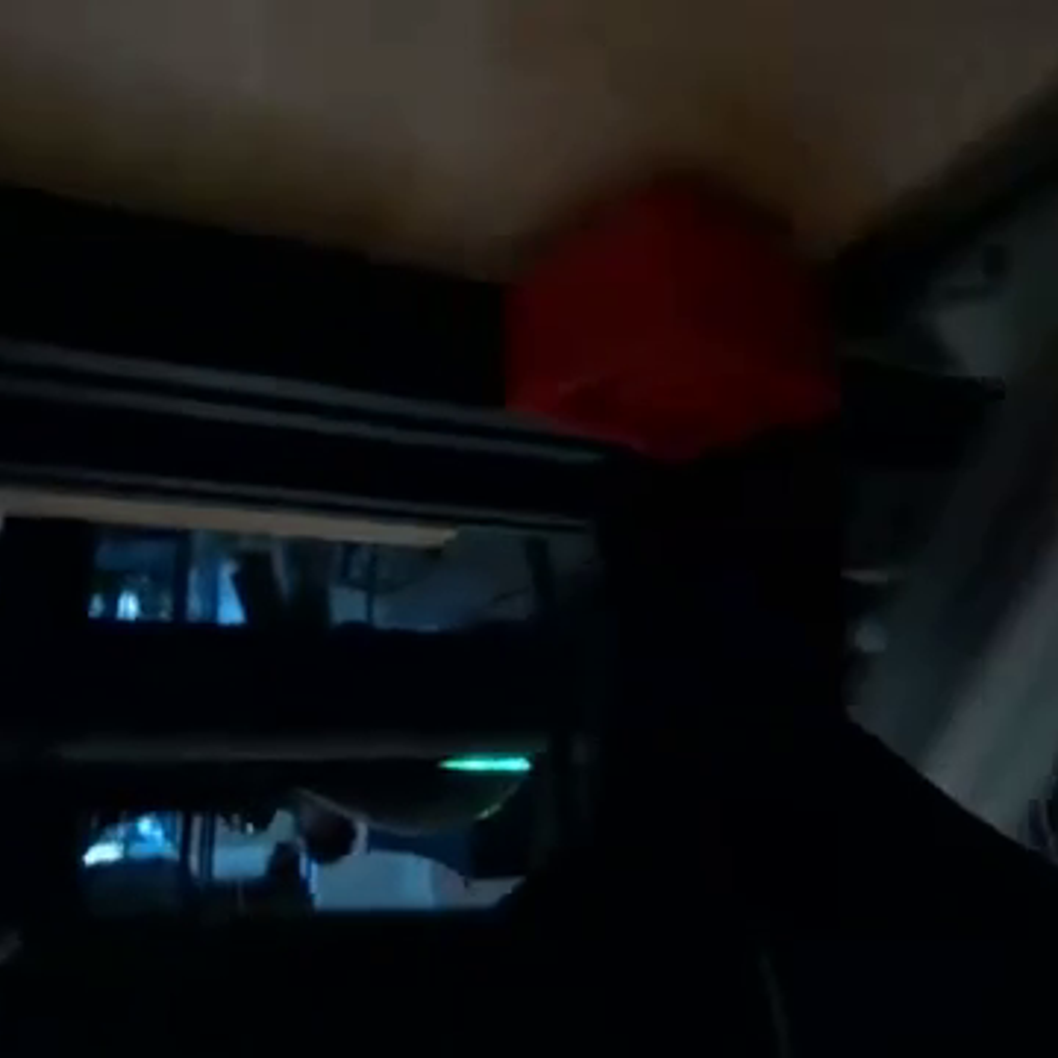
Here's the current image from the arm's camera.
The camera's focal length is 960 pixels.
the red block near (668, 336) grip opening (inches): 1.7
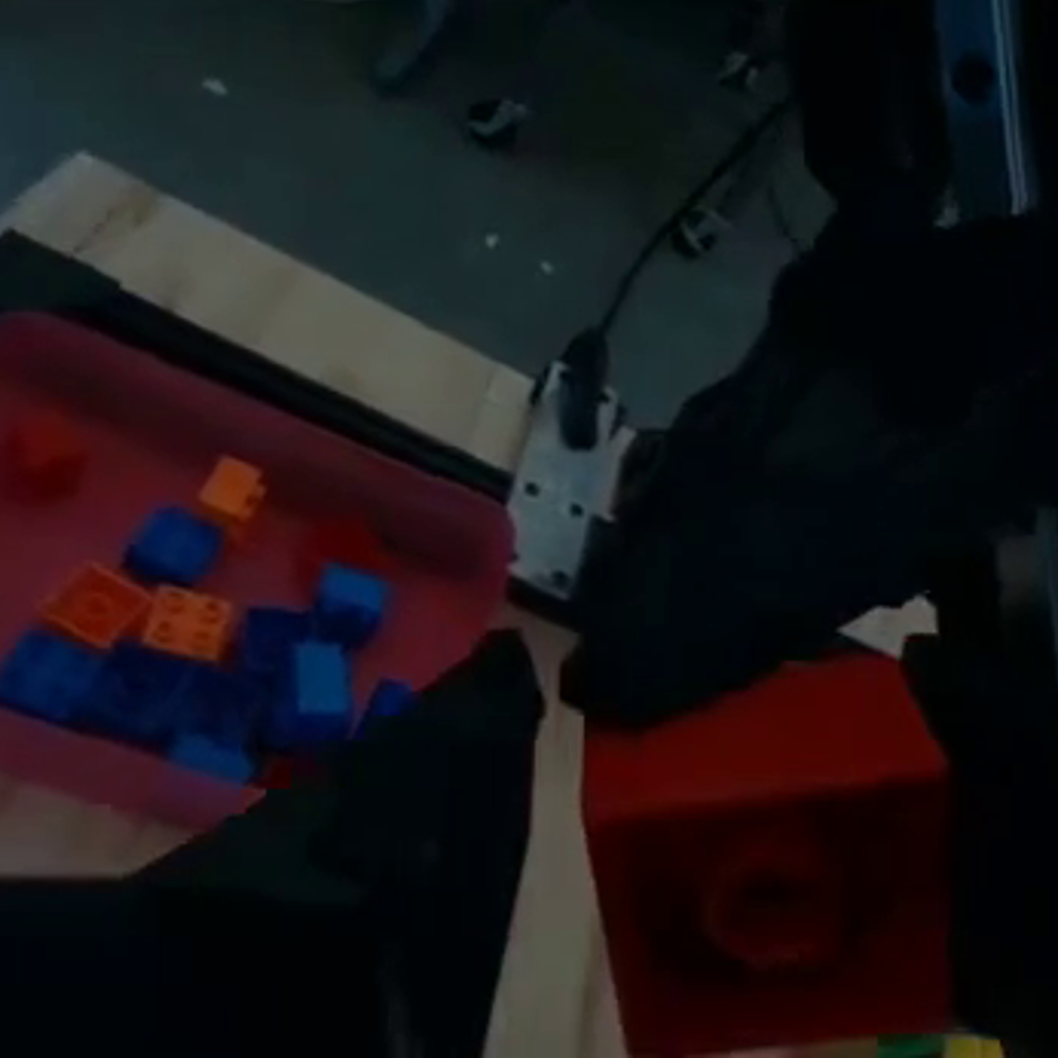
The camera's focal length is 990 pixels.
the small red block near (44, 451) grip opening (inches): 1.6
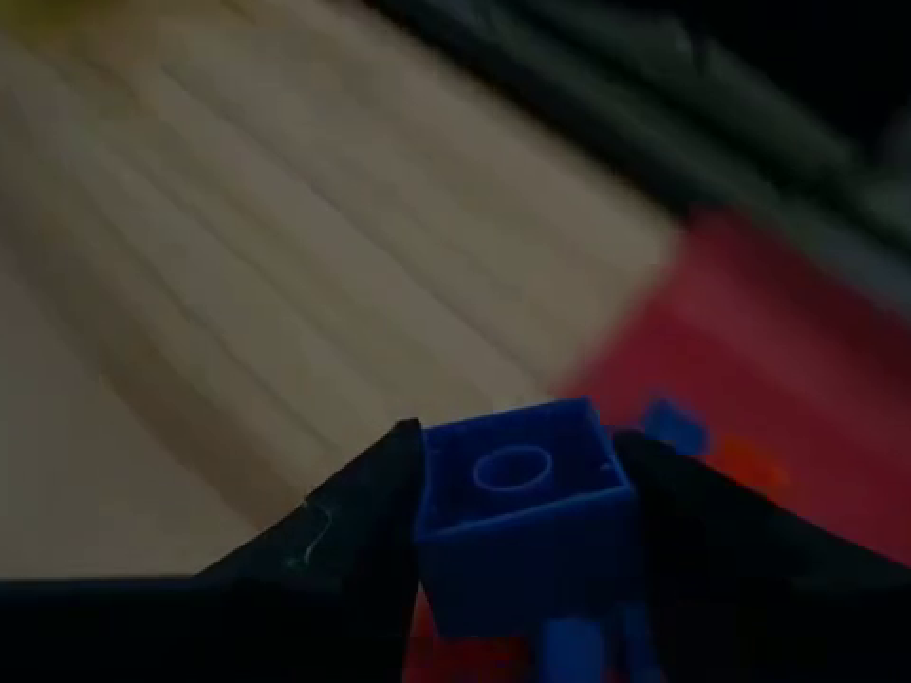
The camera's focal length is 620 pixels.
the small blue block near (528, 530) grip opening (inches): 1.2
